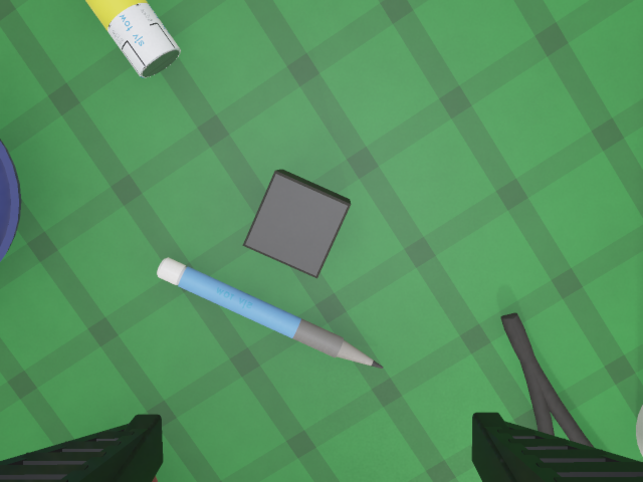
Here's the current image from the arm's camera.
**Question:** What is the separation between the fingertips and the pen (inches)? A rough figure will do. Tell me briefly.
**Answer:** Looks like 4 inches.

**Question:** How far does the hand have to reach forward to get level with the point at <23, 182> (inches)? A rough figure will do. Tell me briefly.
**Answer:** 5 inches ahead.

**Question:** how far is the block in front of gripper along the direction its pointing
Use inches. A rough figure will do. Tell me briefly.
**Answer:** Something like 3 inches.

